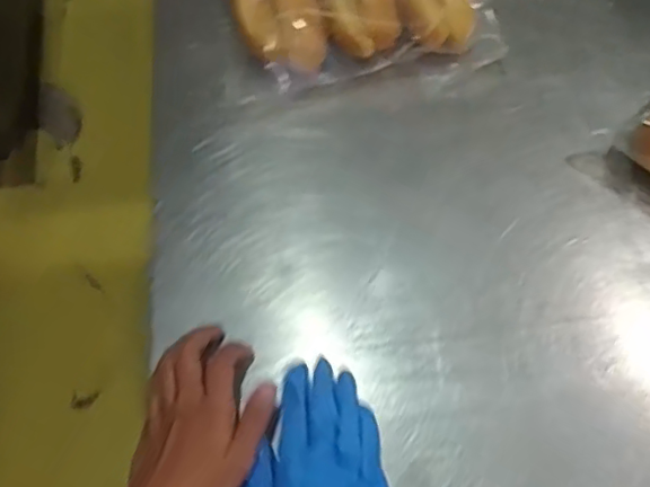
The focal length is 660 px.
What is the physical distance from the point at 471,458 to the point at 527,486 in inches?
1.76

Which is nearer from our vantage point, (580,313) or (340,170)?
(580,313)

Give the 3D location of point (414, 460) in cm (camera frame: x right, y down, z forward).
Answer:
(6.7, 15.9, 48.9)

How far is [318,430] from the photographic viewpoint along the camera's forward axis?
0.479m

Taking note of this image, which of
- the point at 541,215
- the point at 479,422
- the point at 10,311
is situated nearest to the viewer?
the point at 479,422

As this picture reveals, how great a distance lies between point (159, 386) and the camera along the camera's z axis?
1.639 ft

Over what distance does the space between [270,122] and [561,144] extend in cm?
26.9

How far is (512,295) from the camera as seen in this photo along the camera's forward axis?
537mm

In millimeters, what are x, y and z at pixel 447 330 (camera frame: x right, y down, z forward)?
(100, 70, 529)

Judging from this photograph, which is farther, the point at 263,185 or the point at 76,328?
the point at 76,328

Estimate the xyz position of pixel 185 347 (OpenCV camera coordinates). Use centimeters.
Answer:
(-10.1, 7.6, 50.7)

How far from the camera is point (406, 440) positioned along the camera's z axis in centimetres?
49.5

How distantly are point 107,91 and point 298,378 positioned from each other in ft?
5.021

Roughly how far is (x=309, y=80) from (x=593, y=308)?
1.056 ft

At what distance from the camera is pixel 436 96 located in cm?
61.8

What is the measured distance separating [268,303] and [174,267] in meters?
0.083

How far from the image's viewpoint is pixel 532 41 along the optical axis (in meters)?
0.638

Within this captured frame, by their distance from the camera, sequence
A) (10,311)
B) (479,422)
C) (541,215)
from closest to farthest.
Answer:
(479,422) < (541,215) < (10,311)

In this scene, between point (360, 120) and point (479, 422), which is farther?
point (360, 120)

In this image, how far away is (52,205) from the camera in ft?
5.430

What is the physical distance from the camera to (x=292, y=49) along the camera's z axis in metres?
0.608

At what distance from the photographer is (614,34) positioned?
2.082ft

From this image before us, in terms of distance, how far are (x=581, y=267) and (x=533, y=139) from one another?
5.28 inches
